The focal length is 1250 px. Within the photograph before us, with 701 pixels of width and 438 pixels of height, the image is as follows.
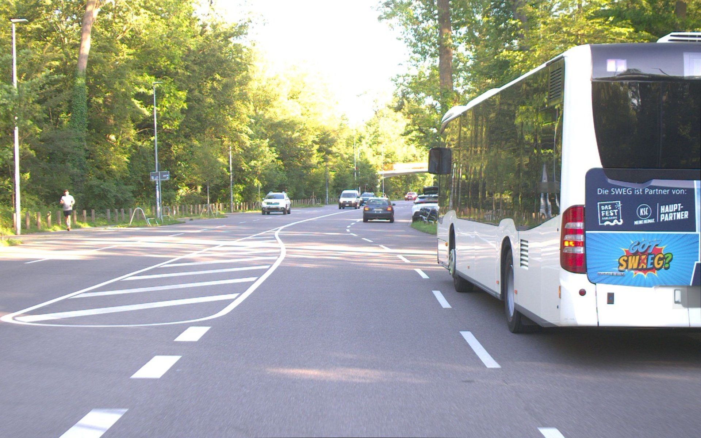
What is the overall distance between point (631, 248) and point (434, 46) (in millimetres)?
42027

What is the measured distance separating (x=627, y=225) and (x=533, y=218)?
3257 mm

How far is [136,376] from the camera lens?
36.1 ft

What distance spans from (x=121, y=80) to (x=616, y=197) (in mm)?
71871

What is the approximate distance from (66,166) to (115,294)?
162 ft

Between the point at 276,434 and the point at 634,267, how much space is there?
3418 mm

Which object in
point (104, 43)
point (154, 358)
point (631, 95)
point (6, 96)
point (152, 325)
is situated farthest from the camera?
point (104, 43)

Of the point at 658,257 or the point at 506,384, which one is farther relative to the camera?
the point at 506,384

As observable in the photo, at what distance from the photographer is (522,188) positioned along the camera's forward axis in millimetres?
13944

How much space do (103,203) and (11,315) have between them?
61026mm

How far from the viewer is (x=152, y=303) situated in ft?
60.9

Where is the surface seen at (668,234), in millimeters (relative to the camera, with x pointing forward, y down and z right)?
(10046, 161, 2574)

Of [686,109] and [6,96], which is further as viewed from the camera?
[6,96]

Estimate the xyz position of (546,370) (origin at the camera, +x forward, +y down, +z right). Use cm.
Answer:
(1180, 146, 187)

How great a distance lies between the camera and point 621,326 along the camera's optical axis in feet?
33.0

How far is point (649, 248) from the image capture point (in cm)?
1007

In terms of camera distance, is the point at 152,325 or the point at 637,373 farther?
the point at 152,325

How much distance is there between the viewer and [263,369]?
11553mm

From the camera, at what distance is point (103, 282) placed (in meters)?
23.1

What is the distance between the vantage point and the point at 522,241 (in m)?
13.9

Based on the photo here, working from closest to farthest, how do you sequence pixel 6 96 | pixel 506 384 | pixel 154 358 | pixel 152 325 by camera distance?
pixel 506 384 < pixel 154 358 < pixel 152 325 < pixel 6 96

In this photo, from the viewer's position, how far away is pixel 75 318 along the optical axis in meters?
16.3

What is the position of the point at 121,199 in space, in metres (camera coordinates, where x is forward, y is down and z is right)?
(76.64, -0.92, -13.91)
